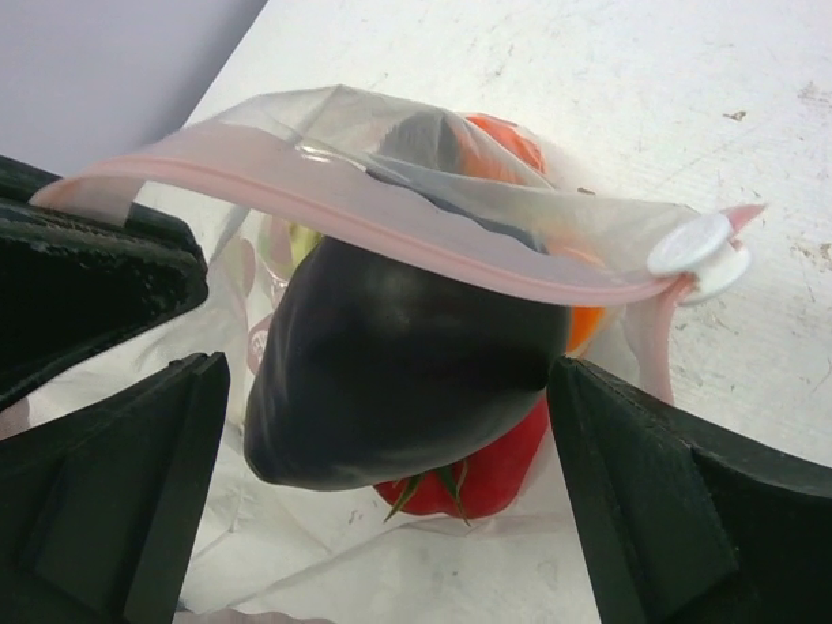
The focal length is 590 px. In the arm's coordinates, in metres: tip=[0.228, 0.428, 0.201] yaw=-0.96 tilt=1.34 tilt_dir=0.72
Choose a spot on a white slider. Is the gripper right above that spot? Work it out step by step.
White slider: pixel (697, 252)
Going straight down, the gripper lands at: (386, 368)
Offset right in the picture ≈ 0.073 m
Offset up in the picture ≈ 0.004 m
Picture right, in the arm's axes = (cos(yaw), sin(yaw)) = (cos(-0.96), sin(-0.96)) = (0.574, -0.819)
Picture up, in the arm's axes = (-sin(yaw), cos(yaw)) = (0.819, 0.574)
Move = offset right × picture right + offset up × picture up = 0.073 × (0.574, -0.819) + 0.004 × (0.819, 0.574) = (0.045, -0.057) m
Target = tip + move = (0.228, 0.428) + (0.045, -0.057) = (0.273, 0.371) m
Distance to move = √(0.045² + (-0.057)²) = 0.073 m
Lined up (within 0.02 m)? 0.073 ≥ 0.02, so no
